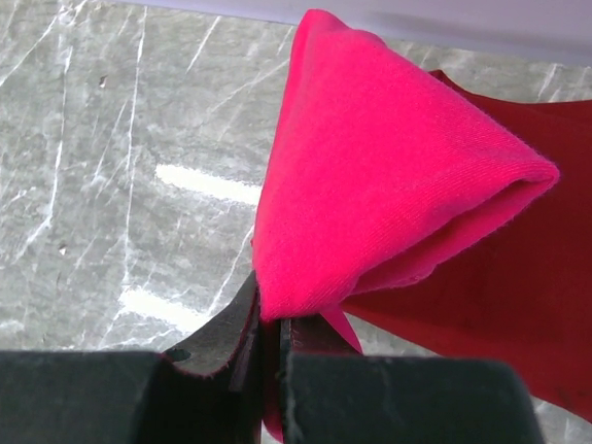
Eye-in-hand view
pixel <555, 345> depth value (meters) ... 0.298
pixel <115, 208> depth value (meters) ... 0.443
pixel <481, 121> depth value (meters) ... 0.125
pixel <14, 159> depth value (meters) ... 0.487
